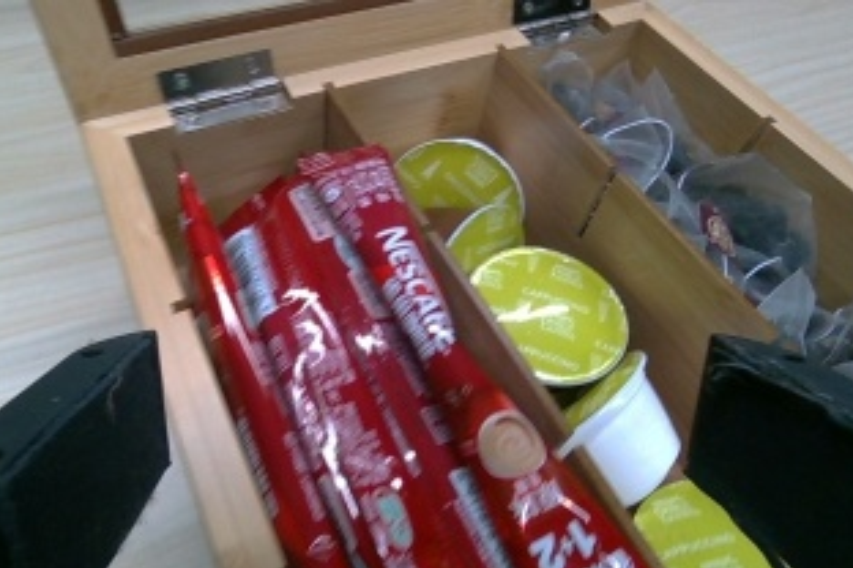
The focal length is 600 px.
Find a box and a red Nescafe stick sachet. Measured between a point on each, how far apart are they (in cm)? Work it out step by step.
Box: pixel (405, 75), depth ≈ 20.9 cm
Red Nescafe stick sachet: pixel (315, 558), depth ≈ 11.7 cm
Difference across the image ≈ 13.7 cm
Depth difference = 20.9 - 11.7 = 9.2 cm
Distance = sqrt(difference across the image^2 + depth difference^2) = sqrt(13.7^2 + 9.2^2) = 16.5 cm
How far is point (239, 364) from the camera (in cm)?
13.5
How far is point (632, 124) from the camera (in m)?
0.22
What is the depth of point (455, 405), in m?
0.13
